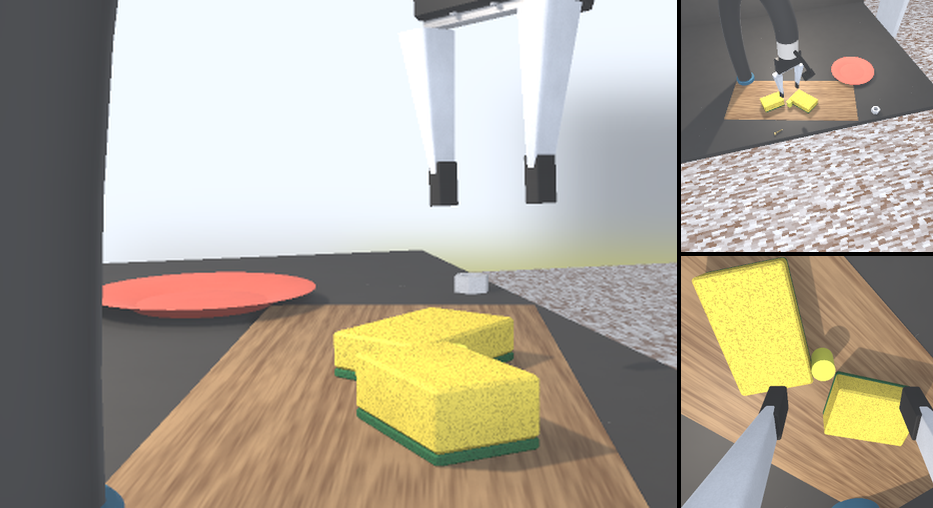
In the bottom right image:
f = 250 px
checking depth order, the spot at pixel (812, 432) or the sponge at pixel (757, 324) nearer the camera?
sponge at pixel (757, 324)
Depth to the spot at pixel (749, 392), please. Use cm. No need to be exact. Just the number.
26
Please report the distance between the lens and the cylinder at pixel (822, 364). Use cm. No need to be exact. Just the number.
24
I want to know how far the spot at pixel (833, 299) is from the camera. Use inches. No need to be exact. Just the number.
9
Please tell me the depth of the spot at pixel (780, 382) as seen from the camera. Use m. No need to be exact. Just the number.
0.25
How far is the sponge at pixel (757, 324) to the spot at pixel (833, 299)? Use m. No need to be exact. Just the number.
0.08
